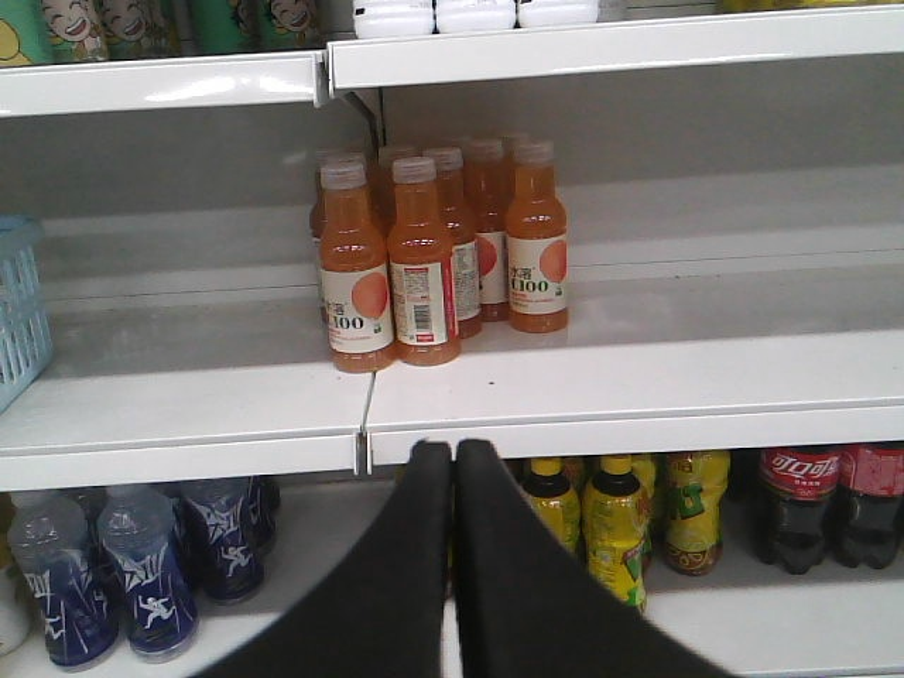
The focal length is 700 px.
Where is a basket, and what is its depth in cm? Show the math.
Position in the image: (26, 346)
Opposite edges: (26, 218), (26, 387)
Apparent size = 387 - 218 = 169 px
True size: about 16.5 cm
Depth = focal length * true size / apparent size = 700 * 16.5 / 169 = 68.3 cm
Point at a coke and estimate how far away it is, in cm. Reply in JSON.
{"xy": [798, 476], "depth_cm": 75.5}
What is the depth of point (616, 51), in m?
0.465
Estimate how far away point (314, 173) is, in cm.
85.1
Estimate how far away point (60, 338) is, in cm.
81.3
